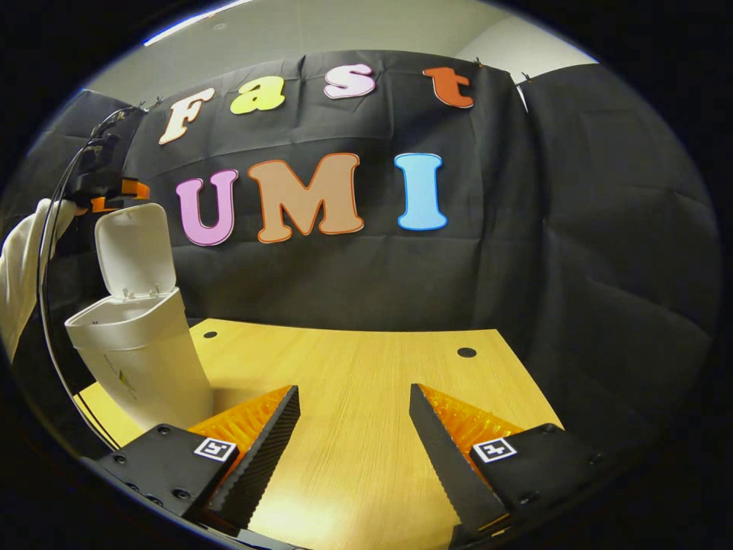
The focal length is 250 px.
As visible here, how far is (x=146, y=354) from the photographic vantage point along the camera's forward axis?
0.712 ft

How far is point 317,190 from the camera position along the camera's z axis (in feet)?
2.42

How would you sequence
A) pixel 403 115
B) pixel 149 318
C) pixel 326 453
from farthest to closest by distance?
pixel 403 115
pixel 326 453
pixel 149 318

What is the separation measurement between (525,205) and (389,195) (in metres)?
0.50

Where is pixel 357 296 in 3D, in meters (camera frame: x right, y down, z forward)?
(-0.027, 0.078, 0.812)

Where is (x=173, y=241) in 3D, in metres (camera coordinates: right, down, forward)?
(-0.748, -0.174, 0.763)

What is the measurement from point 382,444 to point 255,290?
0.69m

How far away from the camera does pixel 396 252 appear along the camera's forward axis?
0.79 meters

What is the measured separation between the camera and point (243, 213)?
29.63 inches

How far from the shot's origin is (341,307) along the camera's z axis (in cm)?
82.0

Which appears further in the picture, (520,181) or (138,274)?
(520,181)

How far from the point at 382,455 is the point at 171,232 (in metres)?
1.06

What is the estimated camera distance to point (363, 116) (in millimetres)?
699

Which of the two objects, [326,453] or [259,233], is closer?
[326,453]

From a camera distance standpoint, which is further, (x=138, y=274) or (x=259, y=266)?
(x=259, y=266)

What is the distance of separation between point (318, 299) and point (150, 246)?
0.56 m

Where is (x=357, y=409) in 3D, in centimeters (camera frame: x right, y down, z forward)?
(-1.3, 28.5, 40.8)

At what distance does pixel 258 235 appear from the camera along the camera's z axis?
76.8 cm

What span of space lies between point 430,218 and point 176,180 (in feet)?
3.18

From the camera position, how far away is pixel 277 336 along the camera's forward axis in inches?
28.42

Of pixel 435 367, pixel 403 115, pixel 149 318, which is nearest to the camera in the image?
pixel 149 318

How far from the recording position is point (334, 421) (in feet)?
1.23

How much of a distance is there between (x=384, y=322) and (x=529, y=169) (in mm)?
854
